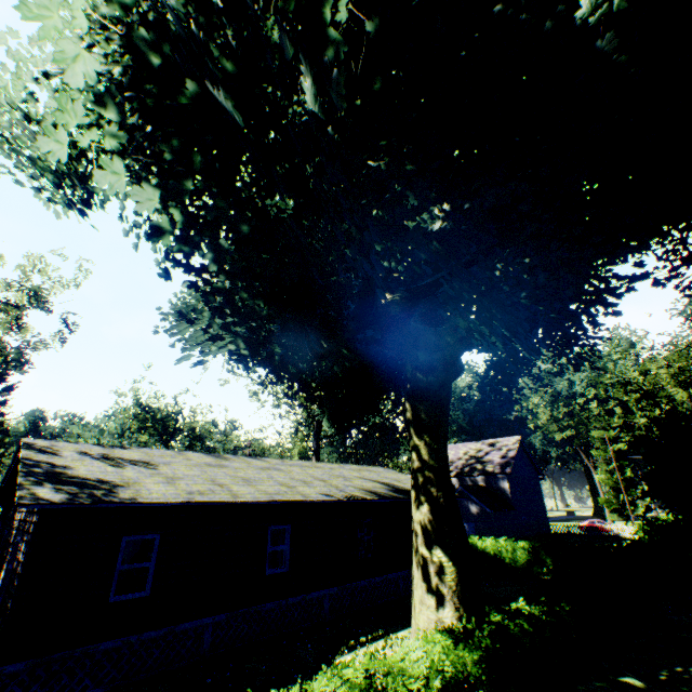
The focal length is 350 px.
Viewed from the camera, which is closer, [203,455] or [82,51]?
[82,51]

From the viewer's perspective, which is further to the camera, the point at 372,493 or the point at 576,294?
the point at 372,493

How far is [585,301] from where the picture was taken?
1658cm

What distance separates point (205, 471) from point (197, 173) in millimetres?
12371

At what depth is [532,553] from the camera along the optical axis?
73.3ft

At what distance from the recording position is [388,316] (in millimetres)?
9203

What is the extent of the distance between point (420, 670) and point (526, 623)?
12.6ft

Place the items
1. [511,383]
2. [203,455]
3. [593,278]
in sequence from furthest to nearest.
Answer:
[511,383] → [203,455] → [593,278]

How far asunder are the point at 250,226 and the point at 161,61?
262 cm

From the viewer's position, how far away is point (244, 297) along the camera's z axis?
24.0 feet

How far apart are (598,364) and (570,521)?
31390 millimetres

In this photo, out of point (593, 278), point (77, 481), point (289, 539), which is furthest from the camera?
point (289, 539)

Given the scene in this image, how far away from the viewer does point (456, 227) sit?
7.48 m

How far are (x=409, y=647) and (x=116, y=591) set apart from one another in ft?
47.4

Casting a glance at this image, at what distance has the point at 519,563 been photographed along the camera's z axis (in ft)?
72.1

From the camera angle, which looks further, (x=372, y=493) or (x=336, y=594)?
(x=372, y=493)

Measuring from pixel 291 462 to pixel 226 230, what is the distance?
1617cm

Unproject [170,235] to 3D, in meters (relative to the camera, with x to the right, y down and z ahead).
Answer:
(-3.26, -2.06, 6.42)

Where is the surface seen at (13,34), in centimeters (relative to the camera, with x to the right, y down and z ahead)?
(-688, -646, 716)

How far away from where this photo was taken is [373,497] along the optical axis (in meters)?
16.1

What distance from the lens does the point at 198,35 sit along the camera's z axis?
131 inches

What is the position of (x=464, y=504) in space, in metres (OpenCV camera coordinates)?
(11.92, 15.95, 34.84)

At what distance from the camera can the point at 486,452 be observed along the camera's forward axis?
139 feet
